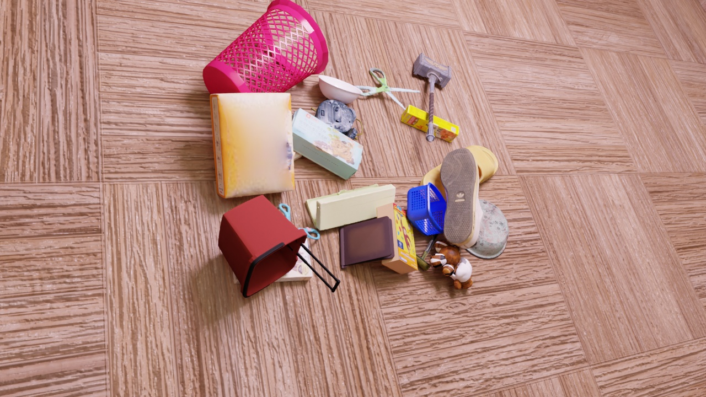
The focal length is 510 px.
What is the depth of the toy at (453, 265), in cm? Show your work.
Edge pixels: (434, 245), (472, 282)
Actual size ≈ 11.5 cm
Size in the image = sqrt((472 - 434)^2 + (282 - 245)^2) = 53 px
Depth = focal length * actual size / size in the image = 510 * 11.5 / 53 = 110.7 cm
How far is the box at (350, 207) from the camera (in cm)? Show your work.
Edge pixels: (310, 216), (395, 195)
Actual size ≈ 18.7 cm
Size in the image = sqrt((395 - 310)^2 + (216 - 195)^2) = 88 px
Depth = focal length * actual size / size in the image = 510 * 18.7 / 88 = 108.4 cm
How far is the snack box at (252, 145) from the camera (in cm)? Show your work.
Edge pixels: (251, 93), (251, 195)
Actual size ≈ 19.9 cm
Size in the image = 195 - 93 = 102 px
Depth = focal length * actual size / size in the image = 510 * 19.9 / 102 = 99.5 cm
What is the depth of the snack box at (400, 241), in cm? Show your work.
Edge pixels: (392, 203), (400, 273)
Actual size ≈ 15.0 cm
Size in the image = sqrt((400 - 392)^2 + (273 - 203)^2) = 70 px
Depth = focal length * actual size / size in the image = 510 * 15.0 / 70 = 109.3 cm
